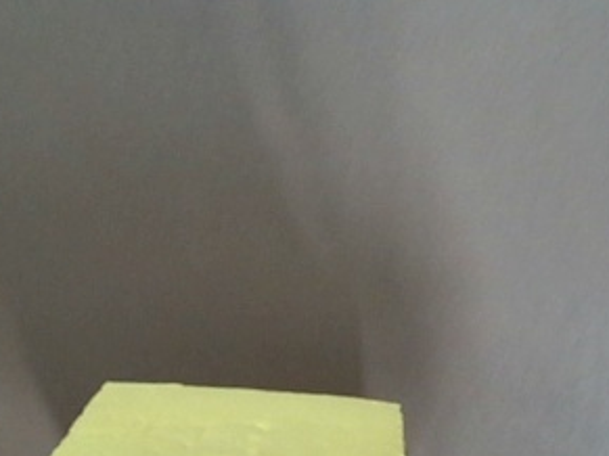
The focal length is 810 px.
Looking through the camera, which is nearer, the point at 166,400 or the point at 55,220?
the point at 166,400

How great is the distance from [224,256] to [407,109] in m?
0.053

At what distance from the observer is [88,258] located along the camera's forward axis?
0.196 metres

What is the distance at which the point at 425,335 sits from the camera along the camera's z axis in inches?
7.31

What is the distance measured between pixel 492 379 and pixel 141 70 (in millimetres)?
107

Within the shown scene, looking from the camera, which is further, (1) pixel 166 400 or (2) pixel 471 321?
(2) pixel 471 321

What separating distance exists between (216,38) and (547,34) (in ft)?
0.232

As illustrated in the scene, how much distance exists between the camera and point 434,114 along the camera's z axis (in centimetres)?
18.1

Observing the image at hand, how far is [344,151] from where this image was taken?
0.185 meters

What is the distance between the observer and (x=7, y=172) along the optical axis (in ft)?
0.647

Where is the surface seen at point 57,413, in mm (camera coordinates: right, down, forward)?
(-63, 47, 201)

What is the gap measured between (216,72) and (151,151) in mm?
24

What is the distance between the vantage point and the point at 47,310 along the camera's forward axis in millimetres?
199

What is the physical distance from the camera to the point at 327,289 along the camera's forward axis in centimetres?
18.8

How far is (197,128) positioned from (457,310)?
0.072 m

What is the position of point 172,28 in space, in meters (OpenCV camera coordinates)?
(-0.030, -0.044, 0.188)

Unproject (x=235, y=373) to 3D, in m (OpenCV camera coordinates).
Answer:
(-0.017, 0.035, 0.193)

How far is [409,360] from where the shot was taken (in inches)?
7.35

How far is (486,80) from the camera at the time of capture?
17.9 cm
